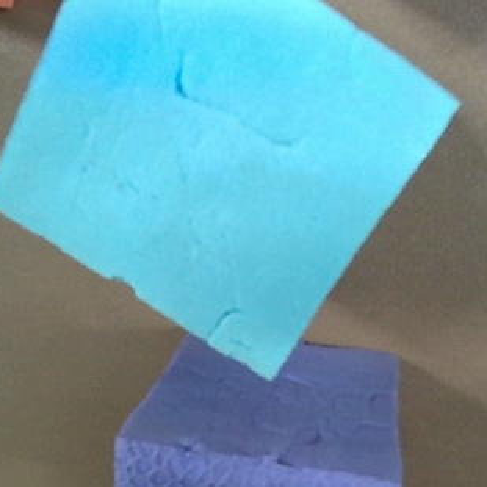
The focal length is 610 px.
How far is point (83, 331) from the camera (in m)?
0.181
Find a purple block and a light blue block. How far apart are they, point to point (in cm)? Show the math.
Purple block: at (260, 486), depth: about 11.8 cm
Light blue block: at (215, 140), depth: about 9.8 cm
Offset across the image: about 6.2 cm
Depth offset = 11.8 - 9.8 = 2.0 cm
Distance = sqrt(offset across the image^2 + depth offset^2) = sqrt(6.2^2 + 2.0^2) = 6.5 cm
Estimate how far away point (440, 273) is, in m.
0.161
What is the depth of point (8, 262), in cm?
17.5
